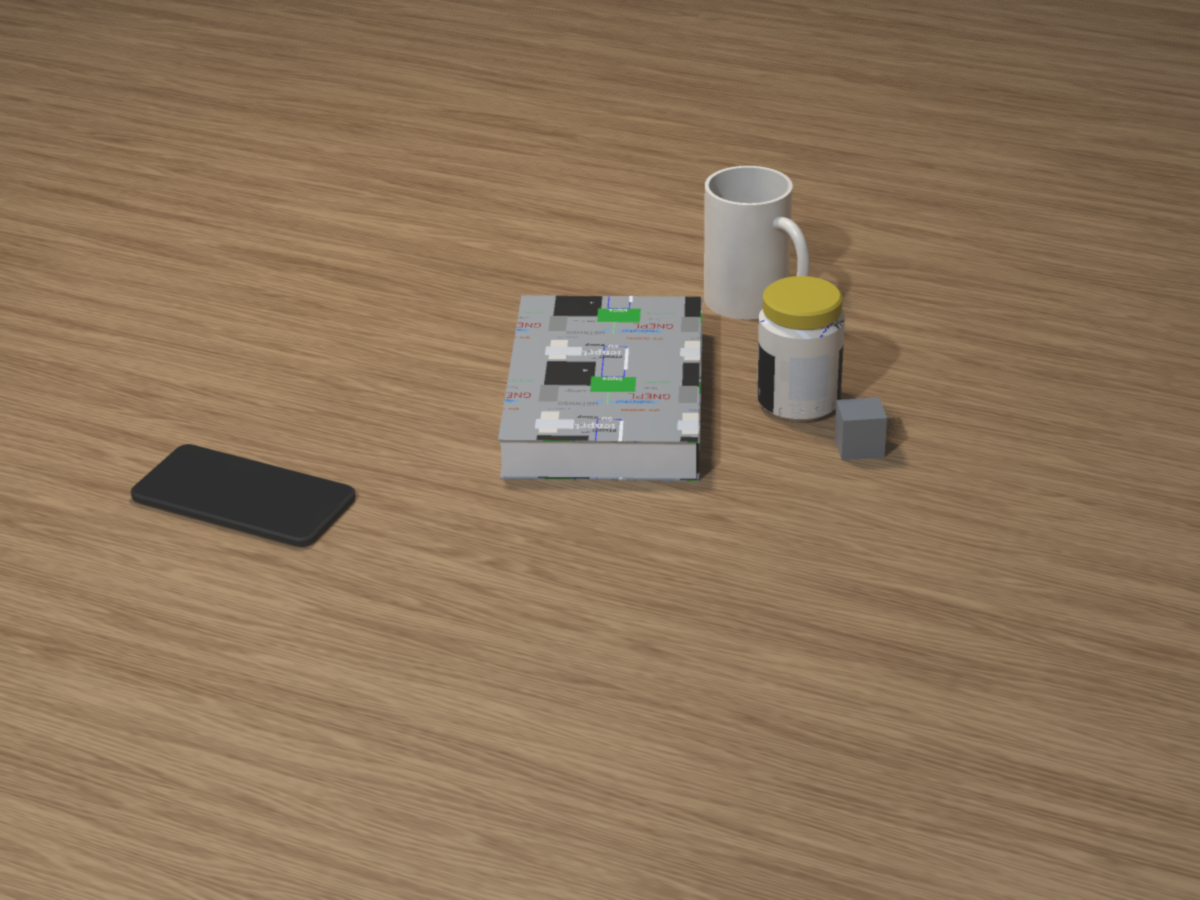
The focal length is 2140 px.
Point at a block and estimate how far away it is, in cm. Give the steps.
Location: (860, 428)
Edges: (859, 399), (862, 458)
Size in the image = √((862 - 859)² + (458 - 399)²) = 59 px
Actual size ≈ 4.3 cm
Depth = focal length · actual size / size in the image = 2140 · 4.3 / 59 = 156.0 cm
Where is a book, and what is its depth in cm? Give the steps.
Location: (604, 389)
Edges: (507, 386), (700, 389)
Size in the image = √((700 - 507)² + (389 - 386)²) = 193 px
Actual size ≈ 14.5 cm
Depth = focal length · actual size / size in the image = 2140 · 14.5 / 193 = 160.8 cm
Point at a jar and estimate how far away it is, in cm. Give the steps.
Location: (800, 348)
Edges: (797, 421), (804, 276)
Size in the image = √((804 - 797)² + (421 - 276)²) = 145 px
Actual size ≈ 10.9 cm
Depth = focal length · actual size / size in the image = 2140 · 10.9 / 145 = 160.9 cm
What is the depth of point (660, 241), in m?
1.874
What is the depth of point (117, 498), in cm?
155.8
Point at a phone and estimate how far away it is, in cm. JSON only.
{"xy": [244, 495], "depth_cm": 154.4}
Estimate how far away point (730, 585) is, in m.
1.457
